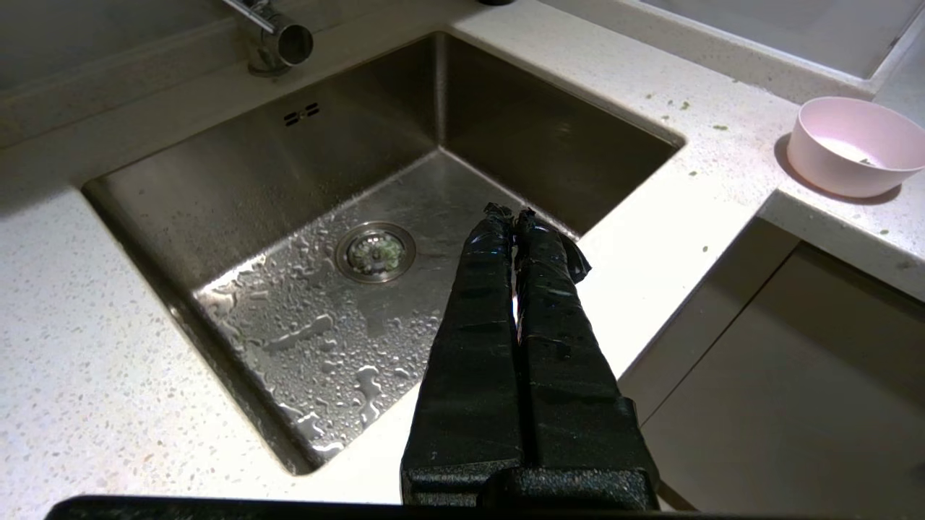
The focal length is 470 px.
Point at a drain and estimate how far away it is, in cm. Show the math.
Position in the image: (377, 251)
Edge pixels: (335, 252), (415, 252)
Span in pixels = 415 - 335 = 80 px
Real span: about 11.5 cm
Distance = focal length * real span / span in pixels = 470 * 11.5 / 80 = 67.6 cm
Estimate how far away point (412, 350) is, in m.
0.58
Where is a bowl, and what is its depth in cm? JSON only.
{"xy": [853, 138], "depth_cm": 50.2}
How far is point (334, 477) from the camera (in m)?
0.29
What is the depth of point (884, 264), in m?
0.44
